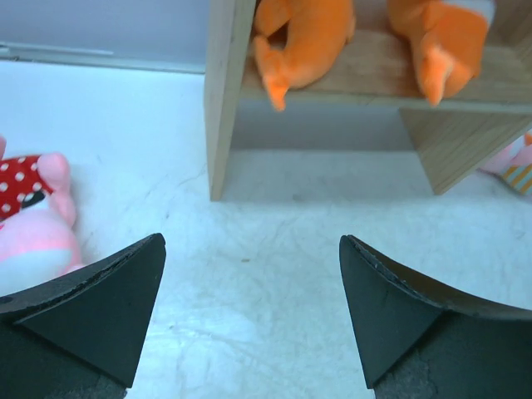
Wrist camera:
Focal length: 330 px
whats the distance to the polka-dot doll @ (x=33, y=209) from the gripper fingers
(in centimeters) 30.2
